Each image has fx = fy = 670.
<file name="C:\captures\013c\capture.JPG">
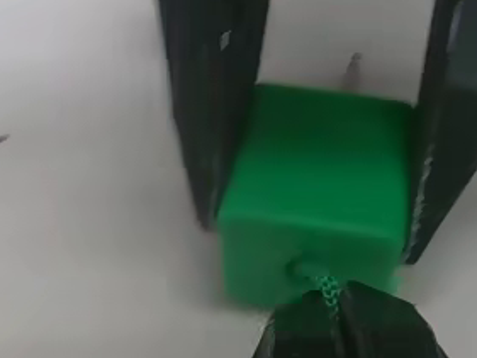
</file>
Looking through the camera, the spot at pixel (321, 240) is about 98 mm away.
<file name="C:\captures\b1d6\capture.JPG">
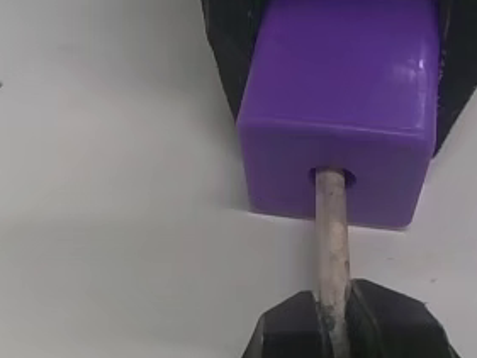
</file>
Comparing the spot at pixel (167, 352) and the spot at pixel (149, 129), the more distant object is the spot at pixel (149, 129).
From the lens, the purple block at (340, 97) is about 100 mm away.
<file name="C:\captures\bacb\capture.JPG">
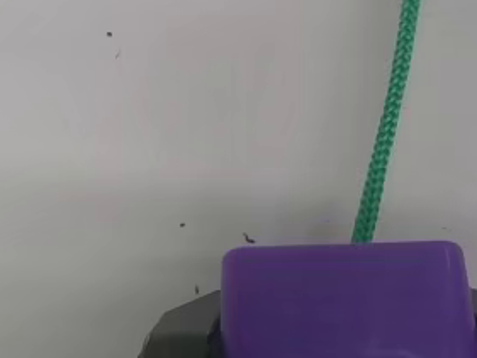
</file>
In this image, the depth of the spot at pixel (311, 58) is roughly 114 mm.
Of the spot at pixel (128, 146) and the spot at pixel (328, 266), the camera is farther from the spot at pixel (128, 146).
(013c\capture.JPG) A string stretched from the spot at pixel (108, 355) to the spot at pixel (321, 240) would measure 45 mm.
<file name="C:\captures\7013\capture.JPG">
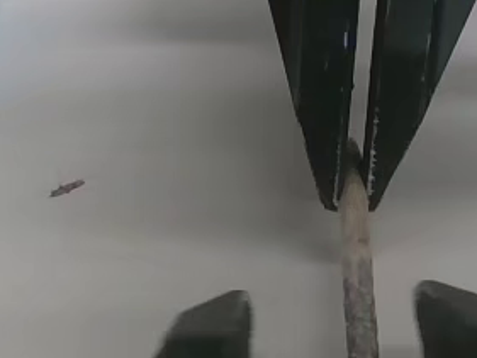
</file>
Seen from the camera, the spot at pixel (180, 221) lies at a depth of 136 mm.
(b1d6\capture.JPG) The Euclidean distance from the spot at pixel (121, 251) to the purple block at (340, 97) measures 47 mm.
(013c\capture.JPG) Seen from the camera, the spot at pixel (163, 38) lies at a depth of 103 mm.
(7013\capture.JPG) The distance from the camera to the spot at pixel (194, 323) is 88 mm.
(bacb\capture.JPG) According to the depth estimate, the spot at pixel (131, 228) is 116 mm from the camera.
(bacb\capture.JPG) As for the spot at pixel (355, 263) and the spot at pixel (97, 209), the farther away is the spot at pixel (97, 209).
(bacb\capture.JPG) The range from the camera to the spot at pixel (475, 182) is 105 mm.
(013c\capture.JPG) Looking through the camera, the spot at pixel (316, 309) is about 89 mm away.
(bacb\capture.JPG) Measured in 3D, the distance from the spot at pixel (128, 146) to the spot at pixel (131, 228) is 14 mm.
